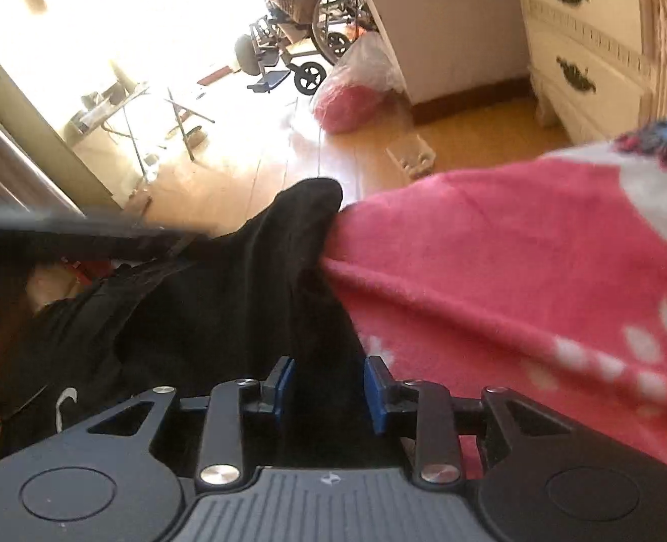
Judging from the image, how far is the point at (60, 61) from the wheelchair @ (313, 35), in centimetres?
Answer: 134.2
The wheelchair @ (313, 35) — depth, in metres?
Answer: 1.265
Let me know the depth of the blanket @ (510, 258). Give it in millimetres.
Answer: 175
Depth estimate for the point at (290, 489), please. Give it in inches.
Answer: 2.0
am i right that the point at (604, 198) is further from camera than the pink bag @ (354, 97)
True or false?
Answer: false
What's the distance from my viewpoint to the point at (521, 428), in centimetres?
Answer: 7.6
